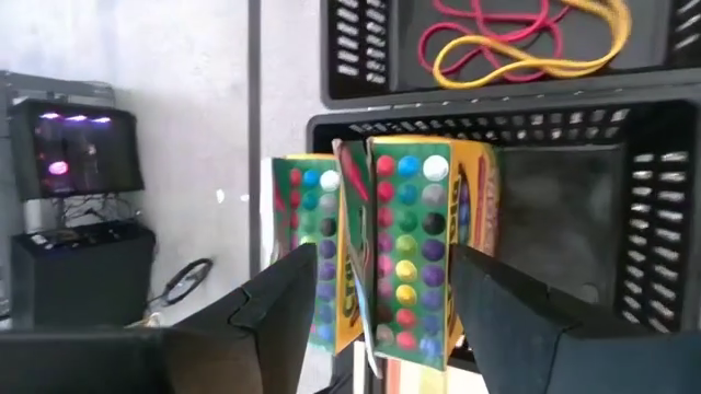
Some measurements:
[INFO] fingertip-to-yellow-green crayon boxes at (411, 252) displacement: Right: 0.8cm, up: 0.2cm, forward: 0.3cm
